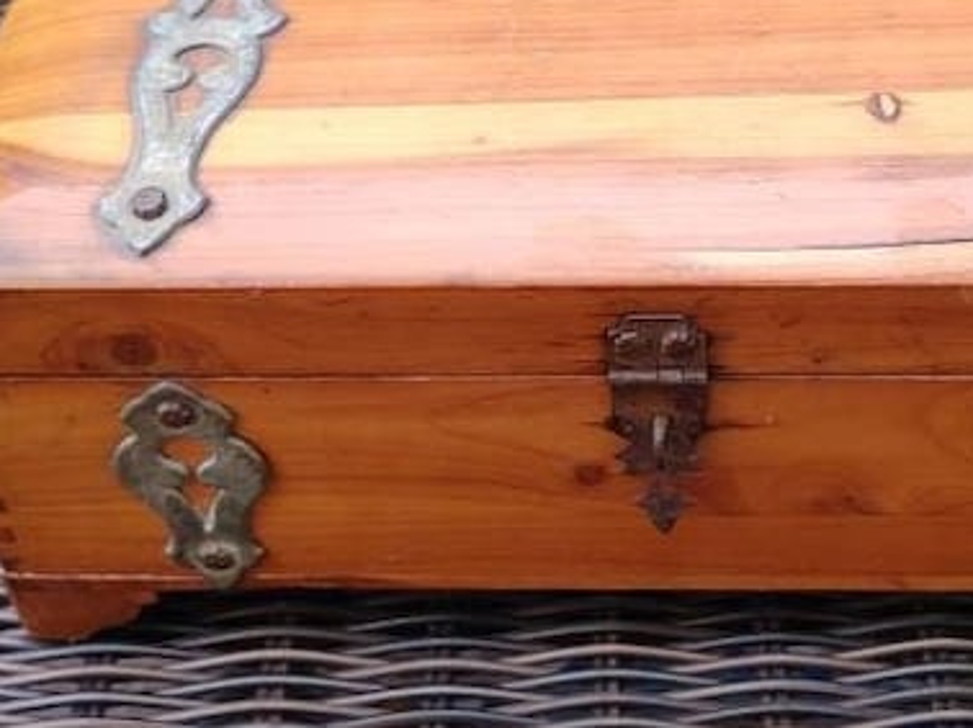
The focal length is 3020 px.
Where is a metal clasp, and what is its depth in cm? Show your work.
Location: (660, 405)
Edge pixels: (655, 317), (665, 531)
Size in pixels = √((665 - 655)² + (531 - 317)²) = 214 px
Actual size ≈ 4.1 cm
Distance = focal length · actual size / size in pixels = 3020 · 4.1 / 214 = 57.9 cm
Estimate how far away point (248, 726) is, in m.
0.61
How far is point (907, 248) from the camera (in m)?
0.57
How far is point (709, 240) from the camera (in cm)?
57.5
